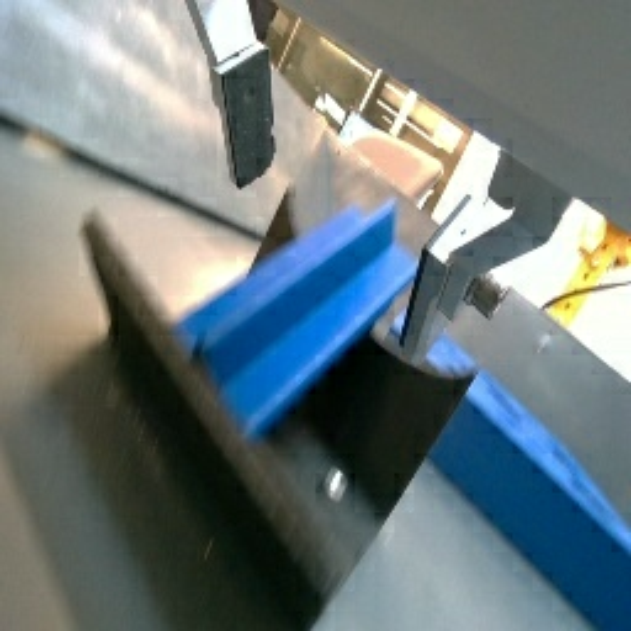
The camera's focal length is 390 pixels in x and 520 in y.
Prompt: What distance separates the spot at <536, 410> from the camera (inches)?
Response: 20.5 in

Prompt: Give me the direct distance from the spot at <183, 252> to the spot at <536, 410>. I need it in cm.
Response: 48.5 cm

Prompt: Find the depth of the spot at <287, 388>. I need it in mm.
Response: 125 mm

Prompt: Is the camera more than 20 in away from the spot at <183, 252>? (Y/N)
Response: N

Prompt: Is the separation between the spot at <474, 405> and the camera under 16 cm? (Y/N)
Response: N

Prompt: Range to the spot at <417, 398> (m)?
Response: 0.173 m

